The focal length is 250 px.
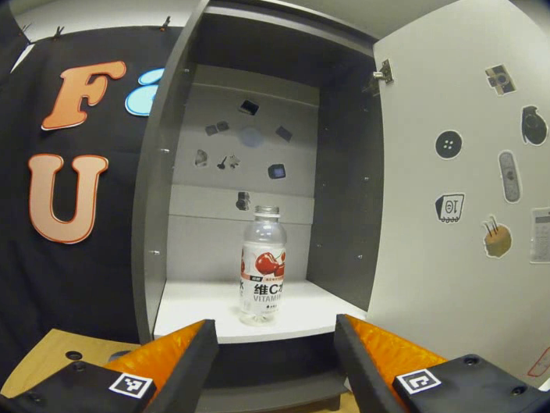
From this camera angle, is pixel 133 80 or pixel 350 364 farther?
pixel 133 80

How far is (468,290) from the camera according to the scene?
212 millimetres

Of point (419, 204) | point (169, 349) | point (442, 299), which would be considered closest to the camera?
point (169, 349)

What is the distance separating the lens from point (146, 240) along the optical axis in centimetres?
26.0

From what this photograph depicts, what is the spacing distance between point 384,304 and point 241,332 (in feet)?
0.735

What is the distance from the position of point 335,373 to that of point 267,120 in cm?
70.7

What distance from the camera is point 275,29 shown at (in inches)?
14.35

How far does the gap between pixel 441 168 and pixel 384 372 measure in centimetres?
29.6

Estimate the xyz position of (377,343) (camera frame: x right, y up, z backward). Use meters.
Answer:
(0.054, -0.080, -0.104)

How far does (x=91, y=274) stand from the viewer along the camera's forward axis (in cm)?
58.3

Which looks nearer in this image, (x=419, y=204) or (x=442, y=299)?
(x=442, y=299)

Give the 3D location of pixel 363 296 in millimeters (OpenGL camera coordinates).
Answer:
(163, -185, -407)

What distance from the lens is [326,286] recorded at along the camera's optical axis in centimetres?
53.3

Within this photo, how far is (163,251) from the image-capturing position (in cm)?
43.6

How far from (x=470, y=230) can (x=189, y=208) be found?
0.531 m

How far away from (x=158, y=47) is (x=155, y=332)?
0.988m

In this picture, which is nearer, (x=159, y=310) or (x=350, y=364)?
(x=350, y=364)

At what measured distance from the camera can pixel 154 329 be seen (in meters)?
0.265

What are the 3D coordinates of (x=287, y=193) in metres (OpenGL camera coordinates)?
(0.032, 0.038, -0.630)

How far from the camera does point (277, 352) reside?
1.672 ft

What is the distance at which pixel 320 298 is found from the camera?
1.558 feet

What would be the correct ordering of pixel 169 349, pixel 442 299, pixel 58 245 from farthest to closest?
pixel 58 245
pixel 442 299
pixel 169 349

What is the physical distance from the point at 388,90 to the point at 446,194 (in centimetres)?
24.6
